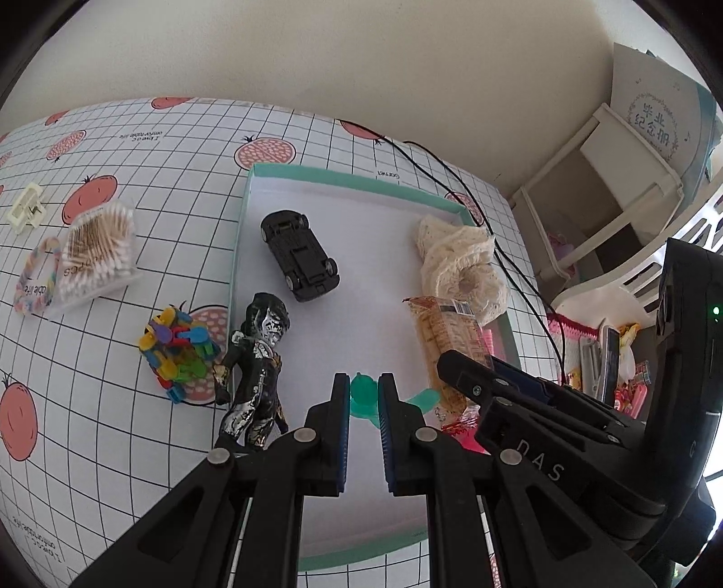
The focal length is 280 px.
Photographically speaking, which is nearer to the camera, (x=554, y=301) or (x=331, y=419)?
(x=331, y=419)

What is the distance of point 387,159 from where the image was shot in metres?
0.317

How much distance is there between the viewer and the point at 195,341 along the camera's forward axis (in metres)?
0.127

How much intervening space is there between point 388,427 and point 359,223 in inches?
7.84

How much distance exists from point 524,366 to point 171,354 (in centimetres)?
31.9

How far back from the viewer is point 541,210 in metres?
0.479

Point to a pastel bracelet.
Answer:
[36,276]

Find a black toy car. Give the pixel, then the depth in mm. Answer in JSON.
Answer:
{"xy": [299, 254], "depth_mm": 180}

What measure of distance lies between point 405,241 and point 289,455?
0.741ft

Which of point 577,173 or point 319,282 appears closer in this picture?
point 319,282

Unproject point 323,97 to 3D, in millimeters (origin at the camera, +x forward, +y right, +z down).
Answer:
(343, -59, -339)

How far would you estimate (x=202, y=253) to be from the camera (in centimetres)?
18.4

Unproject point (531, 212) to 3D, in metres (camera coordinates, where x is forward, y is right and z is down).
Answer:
(0.433, 0.326, -0.189)

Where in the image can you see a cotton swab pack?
(100, 253)

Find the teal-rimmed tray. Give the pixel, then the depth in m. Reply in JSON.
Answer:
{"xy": [357, 183], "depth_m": 0.241}

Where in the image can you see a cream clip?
[25,213]

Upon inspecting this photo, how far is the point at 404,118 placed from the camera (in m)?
0.377

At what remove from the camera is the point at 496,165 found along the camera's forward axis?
0.442 meters

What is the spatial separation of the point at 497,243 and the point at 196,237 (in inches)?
13.50

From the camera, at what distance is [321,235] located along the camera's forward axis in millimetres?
224

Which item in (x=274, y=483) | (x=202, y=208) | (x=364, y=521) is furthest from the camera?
(x=202, y=208)

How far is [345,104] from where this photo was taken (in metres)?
0.356
